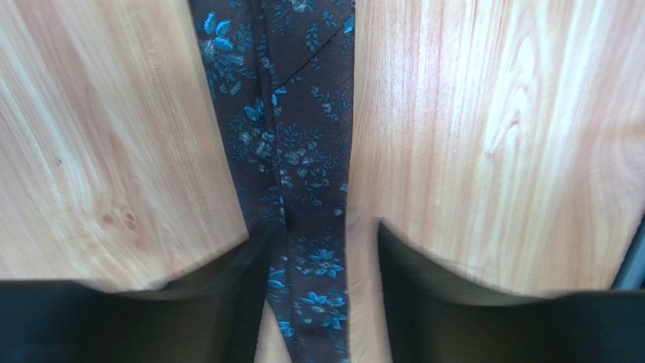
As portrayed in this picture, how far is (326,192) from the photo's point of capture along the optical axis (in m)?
0.140

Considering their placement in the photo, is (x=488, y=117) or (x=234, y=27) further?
(x=488, y=117)

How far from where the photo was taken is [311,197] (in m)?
0.141

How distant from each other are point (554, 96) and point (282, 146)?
0.120 meters

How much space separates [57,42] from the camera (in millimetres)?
123

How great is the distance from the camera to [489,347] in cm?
4.9

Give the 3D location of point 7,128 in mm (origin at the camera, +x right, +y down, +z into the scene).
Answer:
(-136, -24, 138)

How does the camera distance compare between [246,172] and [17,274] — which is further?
[17,274]

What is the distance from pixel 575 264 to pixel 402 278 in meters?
0.168

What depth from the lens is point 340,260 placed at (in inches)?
6.19

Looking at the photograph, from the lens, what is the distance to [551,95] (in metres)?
0.142

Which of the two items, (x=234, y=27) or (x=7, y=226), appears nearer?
(x=234, y=27)

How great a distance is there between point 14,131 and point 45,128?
13 millimetres

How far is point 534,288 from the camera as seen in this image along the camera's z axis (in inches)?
8.02

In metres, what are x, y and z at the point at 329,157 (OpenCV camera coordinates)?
(0.001, -0.011, 0.133)

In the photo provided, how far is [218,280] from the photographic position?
0.078 meters

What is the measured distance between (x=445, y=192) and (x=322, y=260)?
0.070 metres
